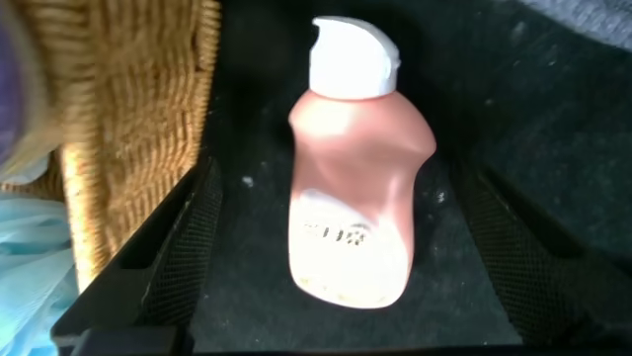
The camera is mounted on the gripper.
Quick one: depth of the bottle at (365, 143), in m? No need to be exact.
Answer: 0.10 m
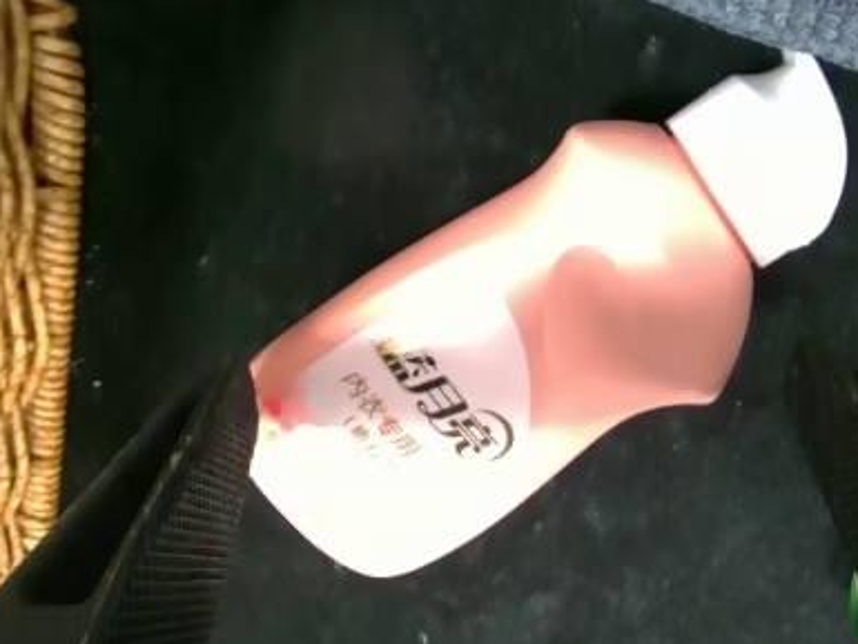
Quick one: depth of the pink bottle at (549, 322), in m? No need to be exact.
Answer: 0.11 m
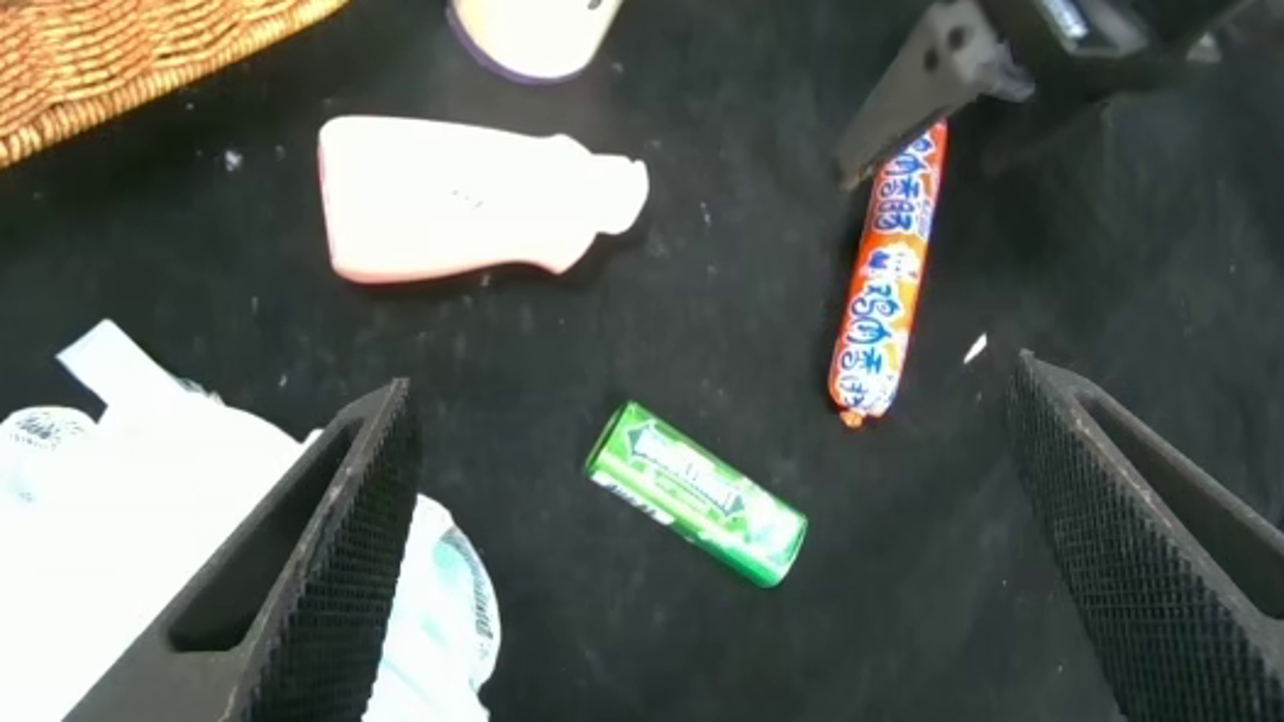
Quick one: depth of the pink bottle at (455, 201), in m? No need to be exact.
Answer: 0.26 m
